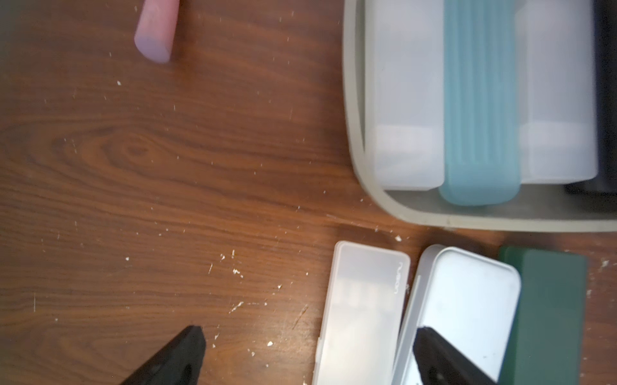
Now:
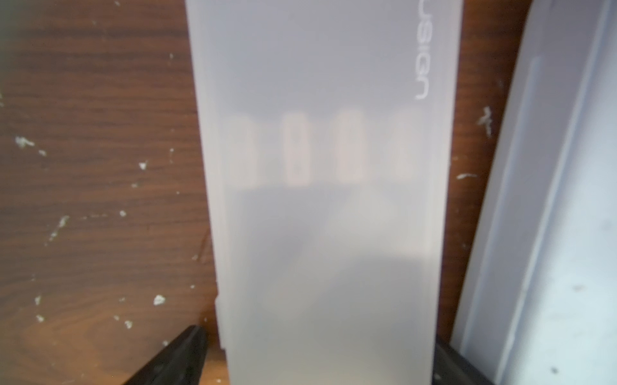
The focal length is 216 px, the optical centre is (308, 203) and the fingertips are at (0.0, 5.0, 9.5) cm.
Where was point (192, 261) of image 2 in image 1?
[289, 328]
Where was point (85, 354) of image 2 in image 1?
[228, 366]
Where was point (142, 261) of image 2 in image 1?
[267, 325]
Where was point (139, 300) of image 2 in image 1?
[261, 342]
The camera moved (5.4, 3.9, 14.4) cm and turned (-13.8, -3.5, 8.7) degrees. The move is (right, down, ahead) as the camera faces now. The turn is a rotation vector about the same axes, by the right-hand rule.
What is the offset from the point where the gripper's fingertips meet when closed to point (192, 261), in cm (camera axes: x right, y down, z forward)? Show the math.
Match in image 1: (289, 328)
Lens distortion: small
With the camera's turn undone = (289, 328) rotated by (13.8, 3.5, -8.7) degrees = (317, 266)
Shift in x = 317 - 192 = 125 px
Pixels from centre = 317 - 308 = 9 px
Depth = (focal length · move right - pixels from centre · move ahead) / shift = (216 · 5.4 - 9 · 14.4) / 125 = (1166.4 - 129.6) / 125 = 1036.8 / 125 = 8.3 cm
Right of the camera ≈ -4.4 cm
Down from the camera ≈ 2.1 cm
From the fingertips = (right, down, depth) - fingertips = (-4.4, 2.1, 8.3) - (0.0, 5.0, 9.5) = (-4.4, -2.9, -1.2) cm
Between the fingers? no
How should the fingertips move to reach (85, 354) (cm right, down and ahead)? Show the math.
Match in image 1: (228, 366)
Lens distortion: small
With the camera's turn undone = (228, 366) rotated by (13.8, 3.5, -8.7) degrees = (270, 301)
Shift in x = 270 - 85 = 185 px
Pixels from centre = 270 - 308 = -38 px
Depth = (focal length · move right - pixels from centre · move ahead) / shift = (216 · 5.4 - (-38) · 14.4) / 185 = (1166.4 - (-547.2)) / 185 = 1713.6 / 185 = 9.3 cm
Right of the camera ≈ -9.7 cm
Down from the camera ≈ 6.1 cm
From the fingertips = (right, down, depth) - fingertips = (-9.7, 6.1, 9.3) - (0.0, 5.0, 9.5) = (-9.7, 1.1, -0.2) cm
Between the fingers? no
